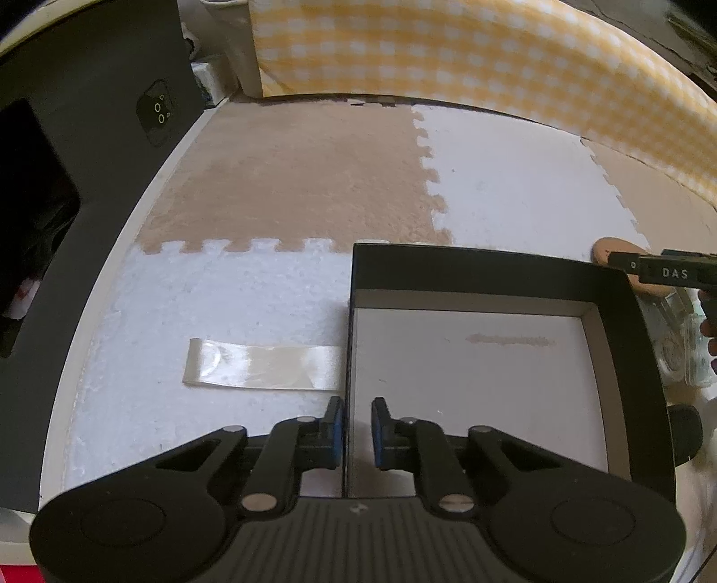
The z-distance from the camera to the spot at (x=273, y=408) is 0.208m.
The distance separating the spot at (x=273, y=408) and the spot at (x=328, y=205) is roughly 0.189m.
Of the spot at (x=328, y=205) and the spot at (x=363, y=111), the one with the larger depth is the spot at (x=363, y=111).
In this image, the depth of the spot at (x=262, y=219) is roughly 0.287m.
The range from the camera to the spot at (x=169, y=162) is 0.341m.
